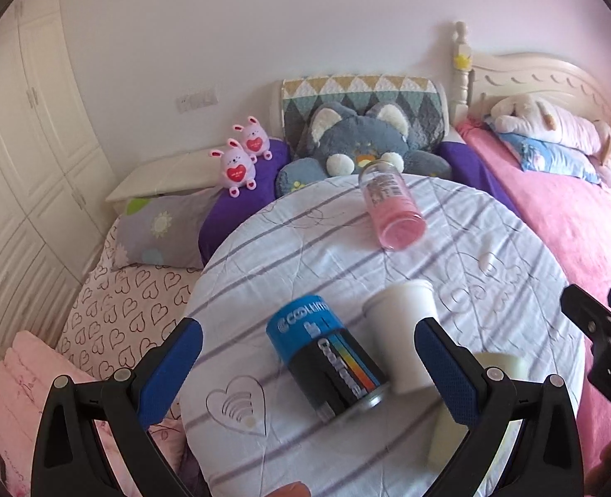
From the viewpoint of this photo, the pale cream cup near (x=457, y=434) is 12.6 cm away.
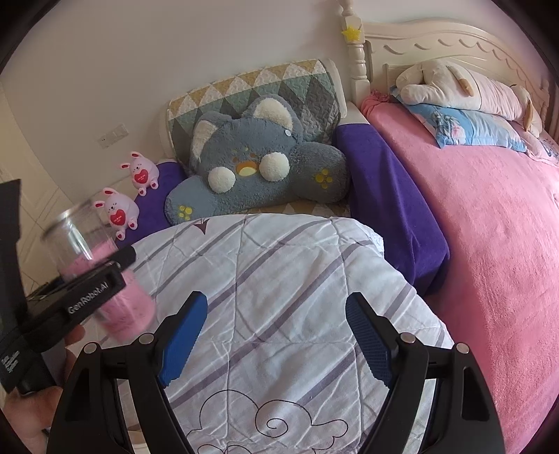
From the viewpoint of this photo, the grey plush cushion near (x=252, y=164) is 64.6 cm away.
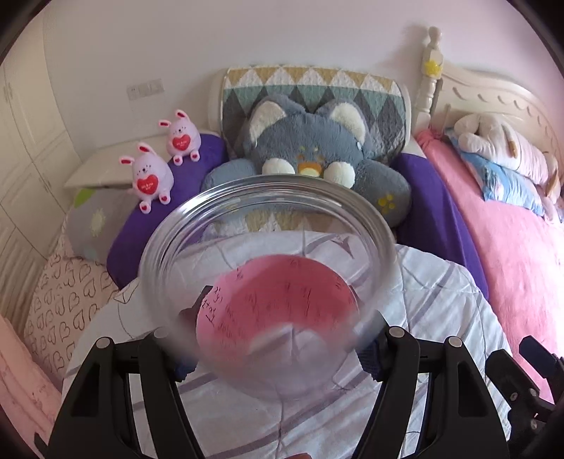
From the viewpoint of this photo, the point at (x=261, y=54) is 65.9 cm away.
